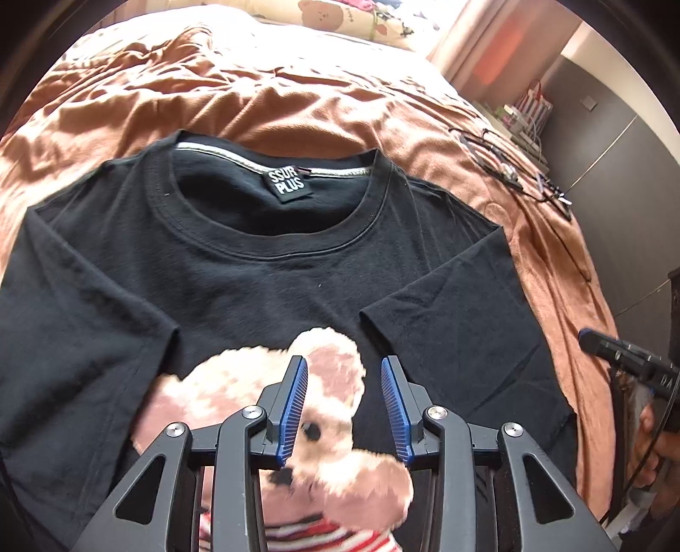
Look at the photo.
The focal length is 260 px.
**Estimate how far from the lens pixel [213, 251] is. Give it in cm. Tell me briefly.**
It's about 14.3 cm away.

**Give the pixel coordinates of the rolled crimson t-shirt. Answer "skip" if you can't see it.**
skip

